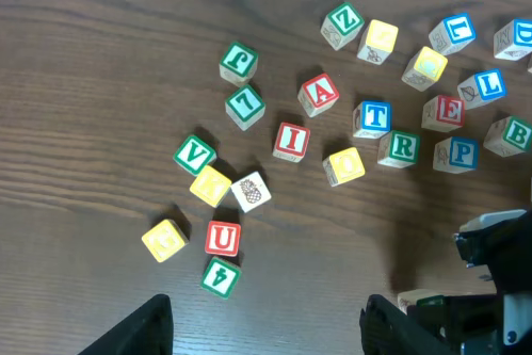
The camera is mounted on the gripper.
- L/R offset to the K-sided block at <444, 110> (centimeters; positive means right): 18.7
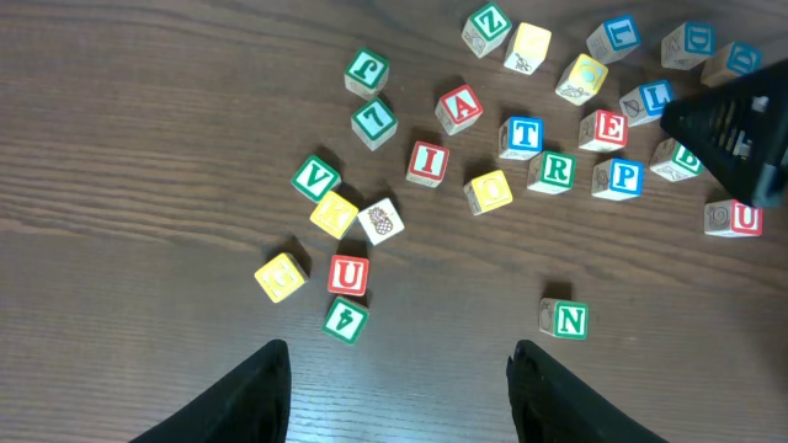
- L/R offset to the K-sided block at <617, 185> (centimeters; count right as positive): 19.7
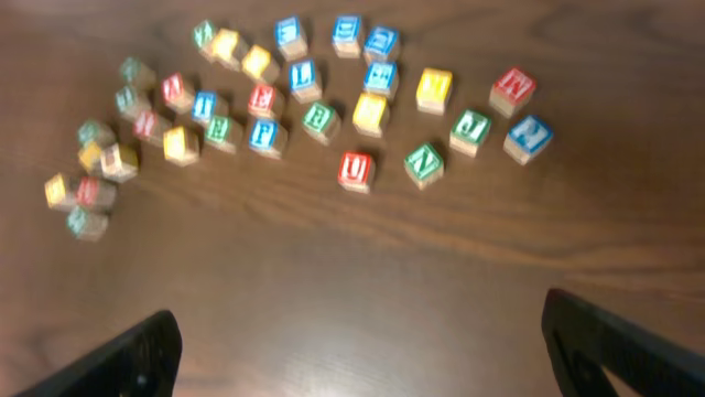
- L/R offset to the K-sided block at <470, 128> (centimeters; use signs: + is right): 11.7
